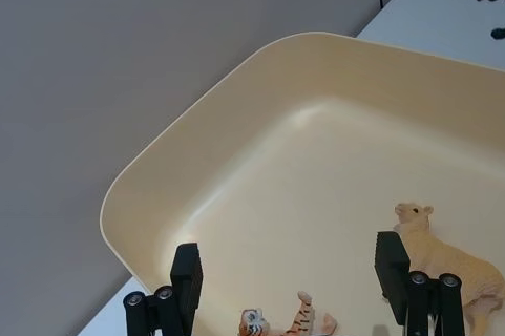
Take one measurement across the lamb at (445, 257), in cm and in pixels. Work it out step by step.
Real size ≈ 8.6 cm
Opposite edges: (402, 203), (491, 314)
Size in pixels = √((491 - 402)² + (314 - 203)²) = 142 px
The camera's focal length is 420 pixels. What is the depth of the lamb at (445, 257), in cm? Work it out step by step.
Depth = focal length × real size / size in pixels = 420 × 8.6 / 142 = 25.4 cm
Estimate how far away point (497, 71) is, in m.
0.267
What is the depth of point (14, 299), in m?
0.281
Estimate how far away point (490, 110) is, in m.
0.290
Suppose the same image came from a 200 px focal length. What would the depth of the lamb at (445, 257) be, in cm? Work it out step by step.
Depth = focal length × real size / size in pixels = 200 × 8.6 / 142 = 12.1 cm
